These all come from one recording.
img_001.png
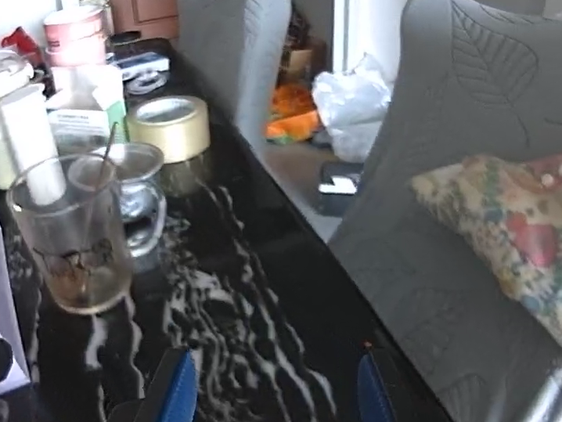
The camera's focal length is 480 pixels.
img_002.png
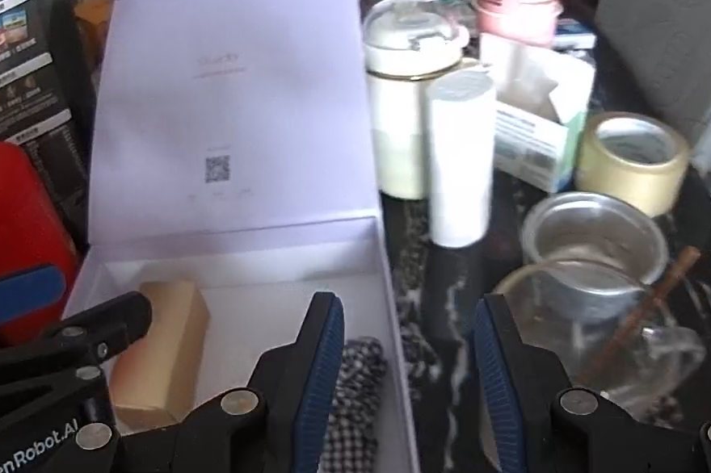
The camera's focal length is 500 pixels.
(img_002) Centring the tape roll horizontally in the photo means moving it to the left.
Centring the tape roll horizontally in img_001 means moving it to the right.
